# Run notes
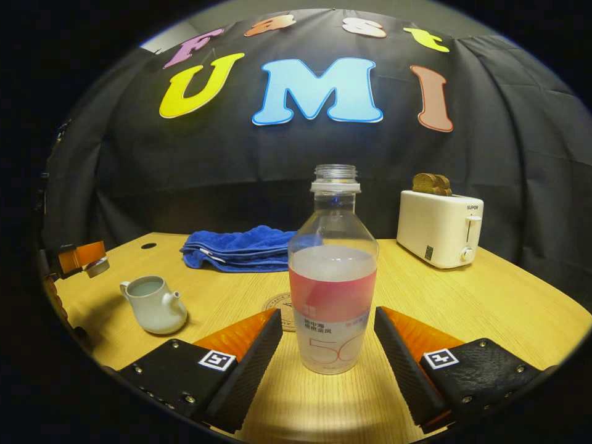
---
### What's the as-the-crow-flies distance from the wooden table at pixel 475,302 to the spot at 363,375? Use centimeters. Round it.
22 centimeters.

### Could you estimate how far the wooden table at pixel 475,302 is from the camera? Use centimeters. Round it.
18 centimeters.

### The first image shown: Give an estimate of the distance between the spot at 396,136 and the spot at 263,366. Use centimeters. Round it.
60 centimeters.

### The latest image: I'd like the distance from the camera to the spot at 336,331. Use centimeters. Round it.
11 centimeters.

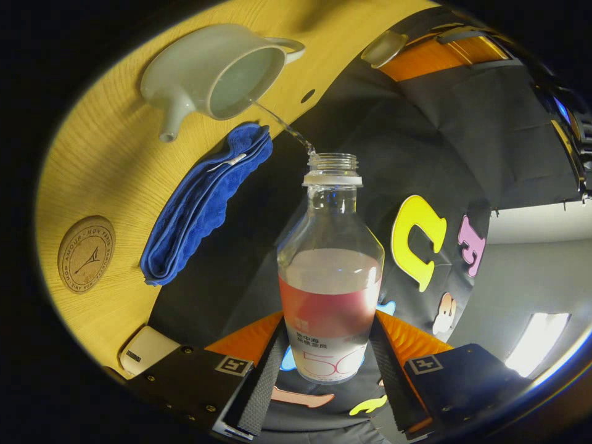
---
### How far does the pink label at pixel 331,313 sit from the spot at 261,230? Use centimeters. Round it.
40 centimeters.

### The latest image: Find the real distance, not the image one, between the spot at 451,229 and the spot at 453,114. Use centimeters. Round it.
57 centimeters.

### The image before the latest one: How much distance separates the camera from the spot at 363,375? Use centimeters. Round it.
12 centimeters.

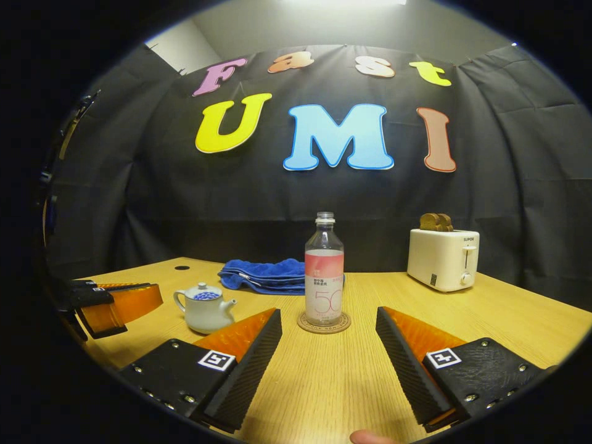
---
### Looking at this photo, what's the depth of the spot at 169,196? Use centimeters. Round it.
73 centimeters.

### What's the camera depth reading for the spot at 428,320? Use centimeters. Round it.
24 centimeters.

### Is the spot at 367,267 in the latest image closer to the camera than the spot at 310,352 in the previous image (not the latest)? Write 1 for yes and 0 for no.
0

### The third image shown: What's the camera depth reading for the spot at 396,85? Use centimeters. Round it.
58 centimeters.

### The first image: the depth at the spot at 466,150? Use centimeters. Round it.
42 centimeters.

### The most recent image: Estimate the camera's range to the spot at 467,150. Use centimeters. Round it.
50 centimeters.

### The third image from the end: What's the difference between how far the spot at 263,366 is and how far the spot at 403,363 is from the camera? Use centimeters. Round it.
2 centimeters.

